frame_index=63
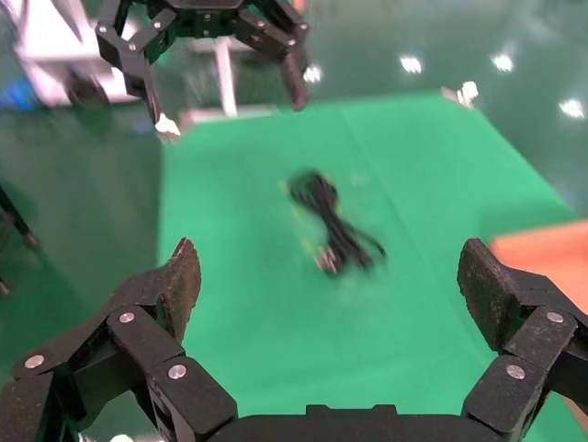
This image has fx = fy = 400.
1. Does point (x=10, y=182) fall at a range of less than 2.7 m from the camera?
yes
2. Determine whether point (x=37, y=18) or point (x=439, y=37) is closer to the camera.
point (x=37, y=18)
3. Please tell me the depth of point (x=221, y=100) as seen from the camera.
2.24 m
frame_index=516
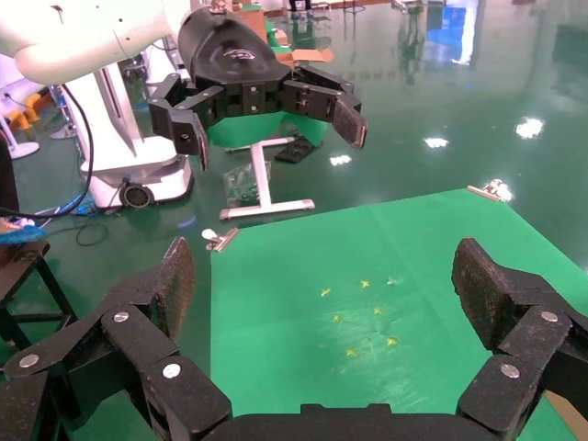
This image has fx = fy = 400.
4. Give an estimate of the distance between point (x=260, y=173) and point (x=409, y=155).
0.95 m
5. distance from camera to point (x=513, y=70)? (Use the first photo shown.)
2.36 m
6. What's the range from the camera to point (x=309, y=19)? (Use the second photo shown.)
4.87 m
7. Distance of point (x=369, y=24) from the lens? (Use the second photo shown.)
4.81 m
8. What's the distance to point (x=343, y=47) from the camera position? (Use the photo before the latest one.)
2.60 m
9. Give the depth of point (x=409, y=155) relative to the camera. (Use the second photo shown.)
2.46 m
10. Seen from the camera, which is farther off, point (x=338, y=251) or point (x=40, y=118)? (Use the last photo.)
point (x=40, y=118)
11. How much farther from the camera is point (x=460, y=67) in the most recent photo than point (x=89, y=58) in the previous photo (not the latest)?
1.41 m
